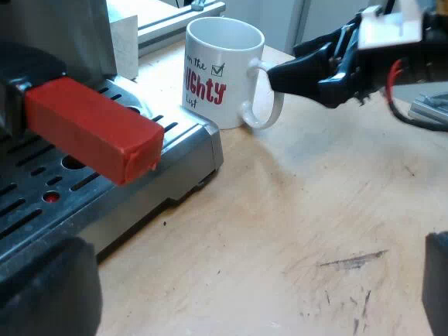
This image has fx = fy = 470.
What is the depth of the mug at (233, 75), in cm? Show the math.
Physical size ≈ 11.7 cm
Edges: (233, 19), (233, 127)
Size in pixels = 127 − 19 = 108 px
Distance from the camera = focal length × physical size ÷ size in pixels = 470 × 11.7 ÷ 108 = 50.9 cm
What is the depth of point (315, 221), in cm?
42.1
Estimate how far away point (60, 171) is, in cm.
33.5
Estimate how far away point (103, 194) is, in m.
0.325
